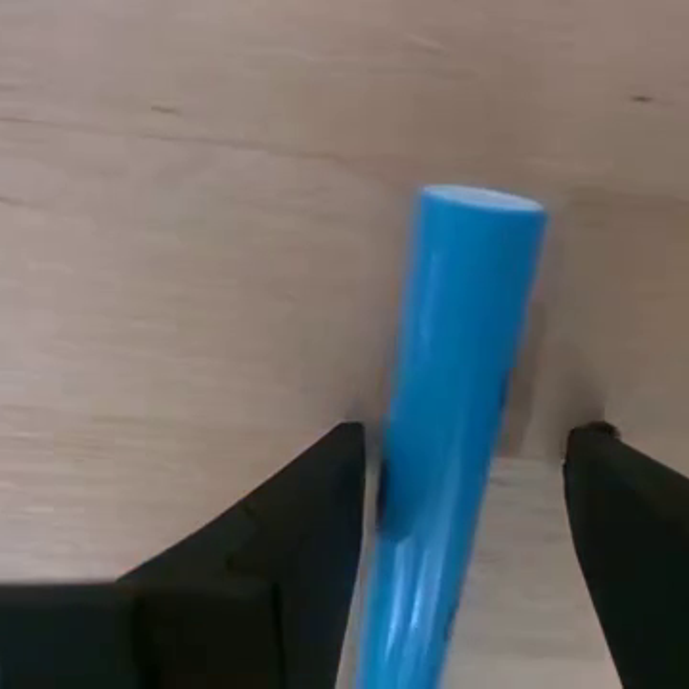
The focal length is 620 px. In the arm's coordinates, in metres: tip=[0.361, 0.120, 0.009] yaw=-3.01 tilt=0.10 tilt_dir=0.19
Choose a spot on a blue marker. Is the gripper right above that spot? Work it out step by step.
Blue marker: pixel (479, 226)
Going straight down, the gripper lands at: (475, 449)
Offset right in the image ≈ -0.002 m
Offset up in the image ≈ 0.042 m
Image right, in the arm's axes = (cos(yaw), sin(yaw)) = (cos(-3.01), sin(-3.01)) = (-0.991, -0.131)
Image up, in the arm's axes = (-sin(yaw), cos(yaw)) = (0.131, -0.991)
Move = offset right × image right + offset up × image up = -0.002 × (-0.991, -0.131) + 0.042 × (0.131, -0.991) = (0.007, -0.041) m
New position = tip + move = (0.361, 0.120) + (0.007, -0.041) = (0.368, 0.079) m
Distance to move = √(0.007² + (-0.041)²) = 0.042 m
Lined up (within 0.02 m)? 0.042 ≥ 0.02, so no
